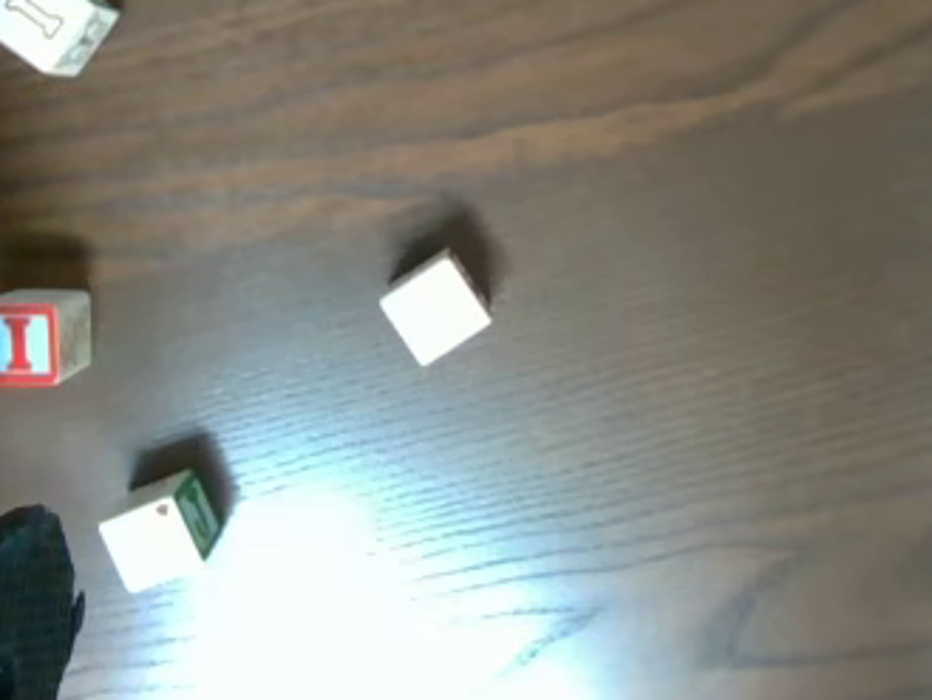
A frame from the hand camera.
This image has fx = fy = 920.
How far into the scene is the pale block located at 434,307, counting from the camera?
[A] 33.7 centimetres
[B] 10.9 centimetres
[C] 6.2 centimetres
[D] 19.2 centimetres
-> [A]
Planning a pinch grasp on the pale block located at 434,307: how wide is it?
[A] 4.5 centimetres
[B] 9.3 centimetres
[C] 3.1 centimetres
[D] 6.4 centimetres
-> [C]
